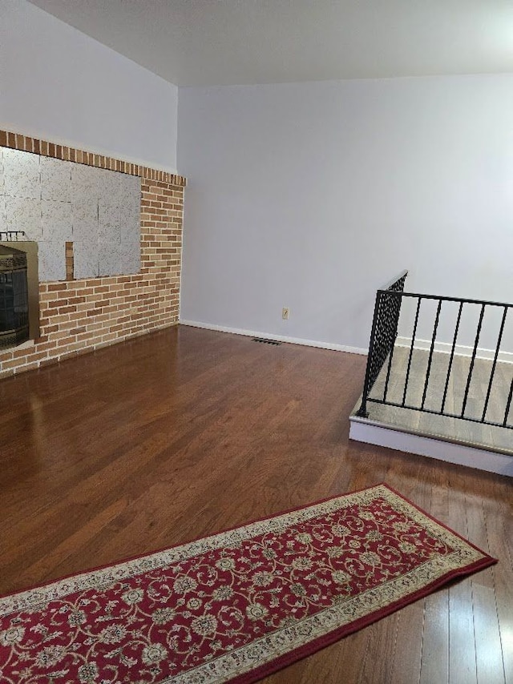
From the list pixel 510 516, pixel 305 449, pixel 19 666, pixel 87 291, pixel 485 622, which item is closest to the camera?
pixel 19 666

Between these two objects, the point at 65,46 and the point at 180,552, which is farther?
the point at 65,46

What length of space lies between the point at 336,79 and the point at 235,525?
427 cm

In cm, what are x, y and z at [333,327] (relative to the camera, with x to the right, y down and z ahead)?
(82, -16, 508)

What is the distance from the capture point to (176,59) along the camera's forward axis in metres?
4.34

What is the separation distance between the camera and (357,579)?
5.78 feet

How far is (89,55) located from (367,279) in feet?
10.5

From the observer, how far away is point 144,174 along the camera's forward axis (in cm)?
477

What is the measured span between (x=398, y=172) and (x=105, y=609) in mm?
4342

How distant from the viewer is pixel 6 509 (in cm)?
205

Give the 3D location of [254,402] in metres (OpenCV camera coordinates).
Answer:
(-0.01, 0.44, 3.42)

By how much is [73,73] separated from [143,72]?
1.04 m

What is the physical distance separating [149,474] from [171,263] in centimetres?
349

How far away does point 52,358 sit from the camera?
4.01 meters

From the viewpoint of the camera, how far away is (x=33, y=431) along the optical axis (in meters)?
2.77

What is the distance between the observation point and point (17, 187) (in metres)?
3.40

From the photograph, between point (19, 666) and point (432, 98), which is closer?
point (19, 666)

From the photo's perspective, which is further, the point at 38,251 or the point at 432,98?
the point at 432,98

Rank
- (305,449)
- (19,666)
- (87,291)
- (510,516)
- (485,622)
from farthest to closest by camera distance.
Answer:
(87,291)
(305,449)
(510,516)
(485,622)
(19,666)

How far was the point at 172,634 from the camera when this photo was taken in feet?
4.84

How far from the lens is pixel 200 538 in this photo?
1933mm

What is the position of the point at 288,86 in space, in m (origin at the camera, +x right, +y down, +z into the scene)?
(0.33, -2.57, 4.79)

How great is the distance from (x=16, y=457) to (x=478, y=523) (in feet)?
7.52
